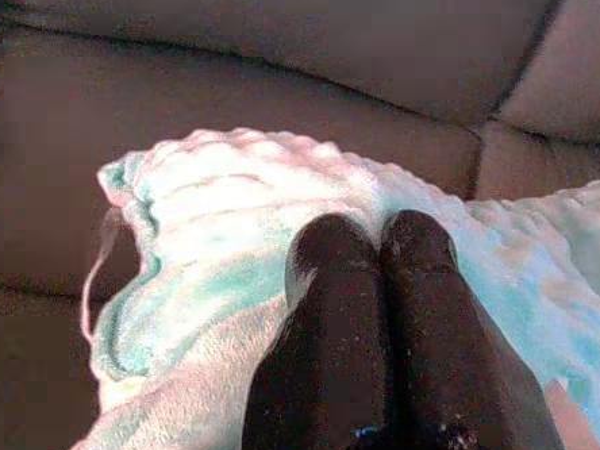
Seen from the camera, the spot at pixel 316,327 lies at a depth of 6.6 centimetres.
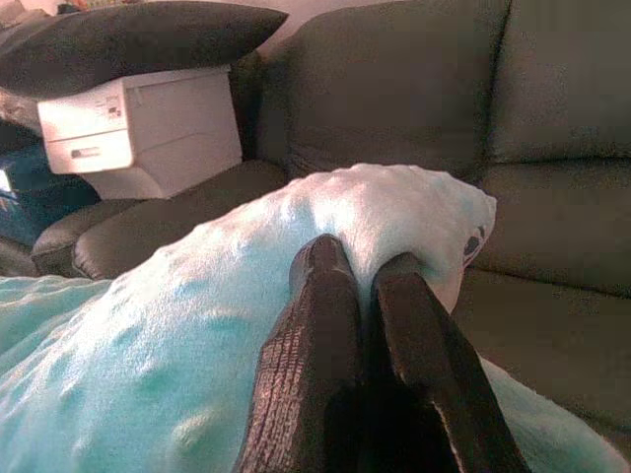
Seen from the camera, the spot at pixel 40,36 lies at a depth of 81.3 centimetres.
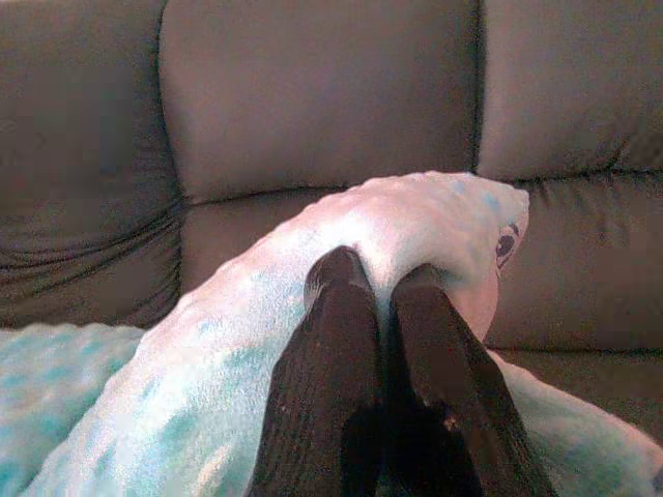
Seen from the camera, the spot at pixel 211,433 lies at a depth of 7.9 centimetres.
